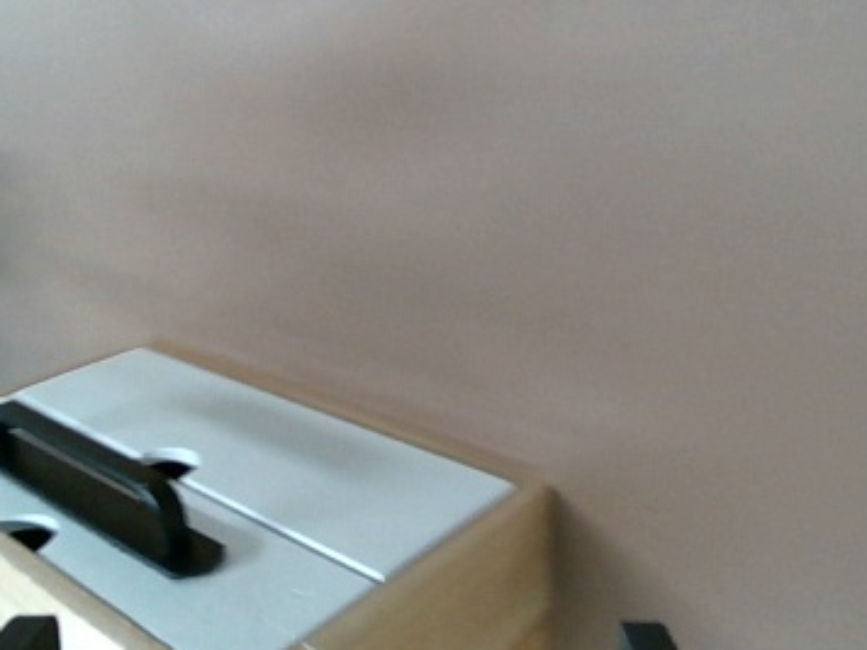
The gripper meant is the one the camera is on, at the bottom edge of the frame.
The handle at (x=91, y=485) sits 12.5 in from the gripper's fingertips.
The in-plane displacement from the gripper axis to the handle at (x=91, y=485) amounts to 5.4 in left and 2.4 in down.
